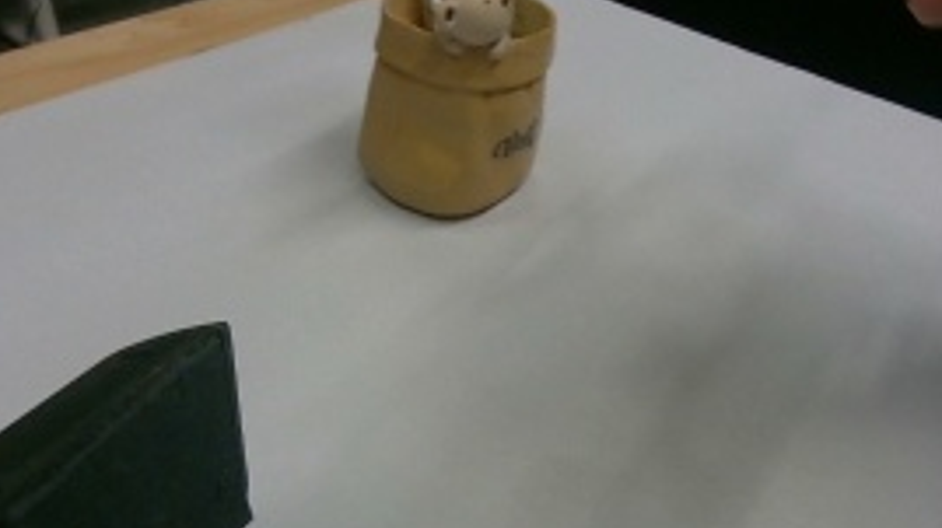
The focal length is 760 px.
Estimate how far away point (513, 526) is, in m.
0.22
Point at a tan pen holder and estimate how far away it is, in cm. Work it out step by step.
Position in the image: (453, 117)
Opposite edges: (368, 87), (541, 113)
Size in pixels = √((541 - 368)² + (113 - 87)²) = 175 px
Actual size ≈ 7.3 cm
Depth = focal length · actual size / size in pixels = 760 · 7.3 / 175 = 31.7 cm
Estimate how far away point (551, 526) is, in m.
0.23
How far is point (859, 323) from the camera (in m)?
0.32
